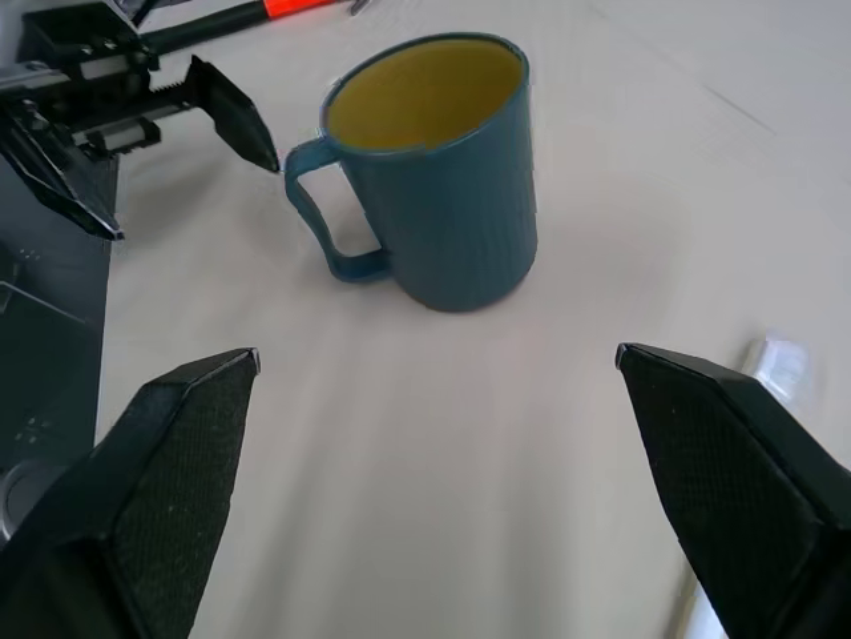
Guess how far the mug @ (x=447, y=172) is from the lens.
18.6 centimetres.
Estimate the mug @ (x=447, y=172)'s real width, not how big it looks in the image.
10.0 centimetres.
